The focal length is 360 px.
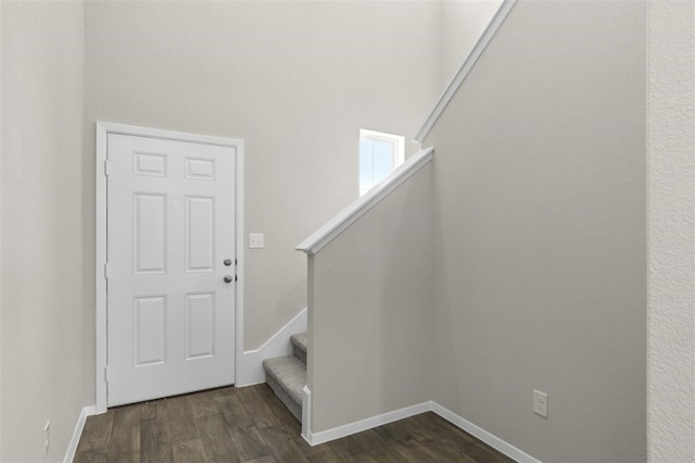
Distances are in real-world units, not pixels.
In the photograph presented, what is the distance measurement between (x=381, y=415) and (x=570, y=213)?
1649 mm

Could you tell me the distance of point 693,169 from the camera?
2.03 ft

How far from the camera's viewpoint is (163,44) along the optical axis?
2.78 m

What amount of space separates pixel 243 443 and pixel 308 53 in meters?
3.16

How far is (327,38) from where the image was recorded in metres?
3.47

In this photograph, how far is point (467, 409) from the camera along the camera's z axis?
228 cm

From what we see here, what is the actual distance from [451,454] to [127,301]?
2378mm

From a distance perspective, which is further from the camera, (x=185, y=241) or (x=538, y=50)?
(x=185, y=241)

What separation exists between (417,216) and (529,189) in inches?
30.2

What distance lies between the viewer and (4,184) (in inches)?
44.9

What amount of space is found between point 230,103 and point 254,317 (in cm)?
179

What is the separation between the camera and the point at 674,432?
24.7 inches

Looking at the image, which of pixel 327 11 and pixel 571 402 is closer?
pixel 571 402

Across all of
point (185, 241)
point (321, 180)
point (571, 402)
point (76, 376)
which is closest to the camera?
point (571, 402)

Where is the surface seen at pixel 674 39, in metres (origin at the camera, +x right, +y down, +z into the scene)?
(0.57, -0.34, 0.64)

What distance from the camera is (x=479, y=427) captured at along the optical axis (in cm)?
218

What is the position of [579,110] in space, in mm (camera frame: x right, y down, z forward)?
(1080, -564, 1696)

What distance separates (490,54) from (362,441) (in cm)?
239

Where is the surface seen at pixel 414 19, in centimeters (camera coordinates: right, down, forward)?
(76, -241, 414)

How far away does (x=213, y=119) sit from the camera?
2.94m

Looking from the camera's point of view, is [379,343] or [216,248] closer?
[379,343]

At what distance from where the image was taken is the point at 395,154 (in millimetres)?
4039

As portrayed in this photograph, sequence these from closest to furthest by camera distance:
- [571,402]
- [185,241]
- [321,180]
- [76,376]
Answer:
[571,402]
[76,376]
[185,241]
[321,180]
